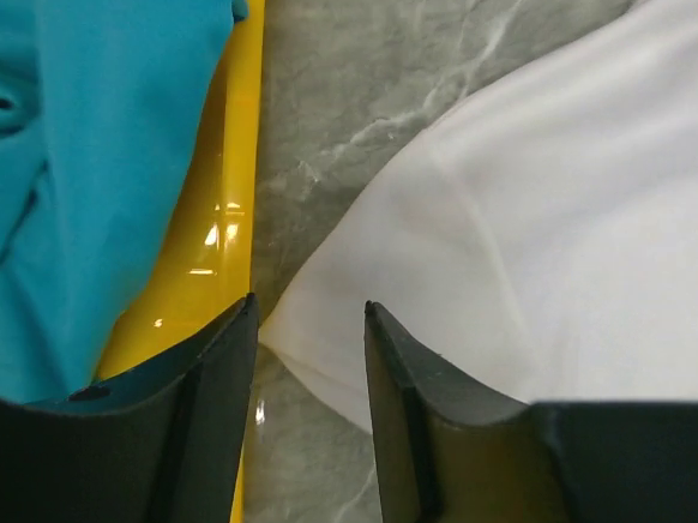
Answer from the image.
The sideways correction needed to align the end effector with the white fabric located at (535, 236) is 0.115 metres right.
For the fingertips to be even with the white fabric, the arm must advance 0.087 metres.
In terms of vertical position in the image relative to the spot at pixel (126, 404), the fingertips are further up.
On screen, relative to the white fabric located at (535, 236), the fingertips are lower.
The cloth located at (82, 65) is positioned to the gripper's left.
